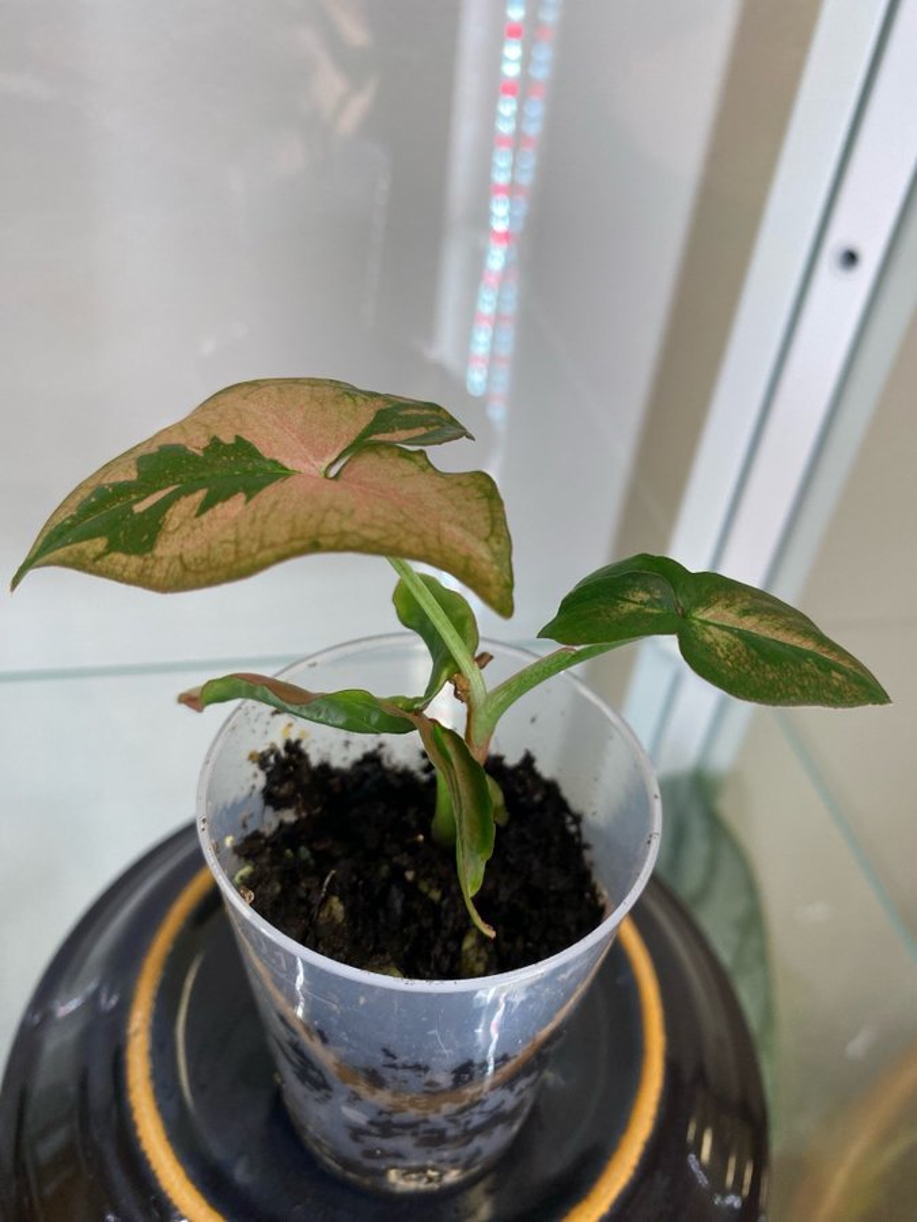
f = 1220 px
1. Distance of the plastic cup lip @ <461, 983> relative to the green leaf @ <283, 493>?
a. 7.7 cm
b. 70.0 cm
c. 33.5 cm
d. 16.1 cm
a.
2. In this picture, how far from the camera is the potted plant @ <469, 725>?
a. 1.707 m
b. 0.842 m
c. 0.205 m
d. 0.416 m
c.
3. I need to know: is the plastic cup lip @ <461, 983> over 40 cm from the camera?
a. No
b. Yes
a.
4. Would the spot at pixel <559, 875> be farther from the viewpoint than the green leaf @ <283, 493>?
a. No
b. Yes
b.
